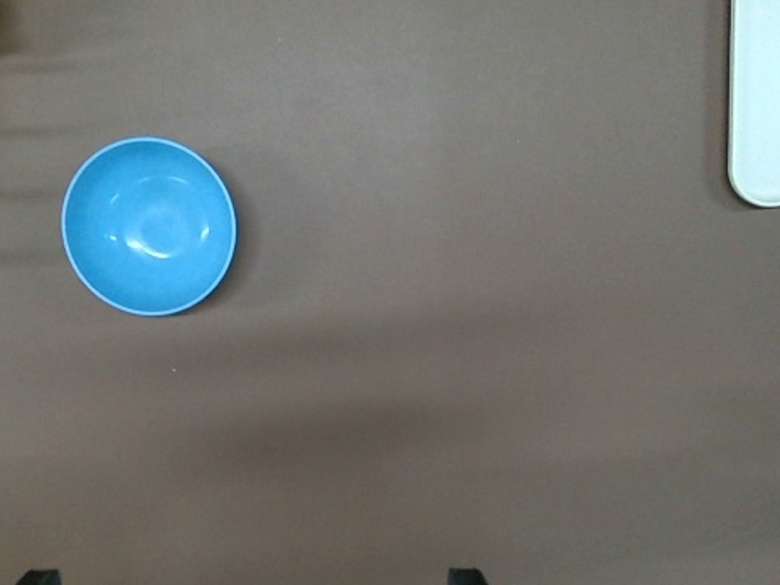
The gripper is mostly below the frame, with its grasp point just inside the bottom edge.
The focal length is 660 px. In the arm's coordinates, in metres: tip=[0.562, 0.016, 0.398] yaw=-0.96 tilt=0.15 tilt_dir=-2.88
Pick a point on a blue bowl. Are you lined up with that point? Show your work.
Blue bowl: at (149, 220)
Going straight down, the gripper lands at: (310, 301)
Offset right in the picture ≈ -0.130 m
Offset up in the picture ≈ 0.071 m
Picture right, in the arm's axes = (cos(yaw), sin(yaw)) = (cos(-0.96), sin(-0.96)) = (0.574, -0.819)
Picture up, in the arm's axes = (-sin(yaw), cos(yaw)) = (0.819, 0.574)
Move = offset right × picture right + offset up × picture up = -0.130 × (0.574, -0.819) + 0.071 × (0.819, 0.574) = (-0.016, 0.147) m
Goal = tip + move = (0.562, 0.016) + (-0.016, 0.147) = (0.546, 0.163) m
Length of the move = √((-0.016)² + 0.147²) = 0.148 m
Lined up (within 0.02 m)? 0.148 ≥ 0.02, so no
